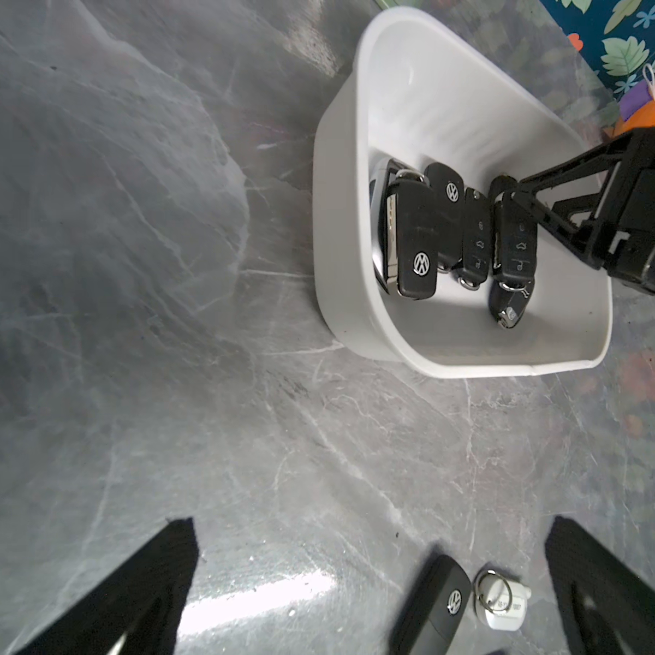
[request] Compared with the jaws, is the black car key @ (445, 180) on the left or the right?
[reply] My answer: right.
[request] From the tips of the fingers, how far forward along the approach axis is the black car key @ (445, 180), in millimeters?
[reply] Close to 200 millimetres.
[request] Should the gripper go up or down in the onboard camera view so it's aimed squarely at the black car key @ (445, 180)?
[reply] In the picture, up.
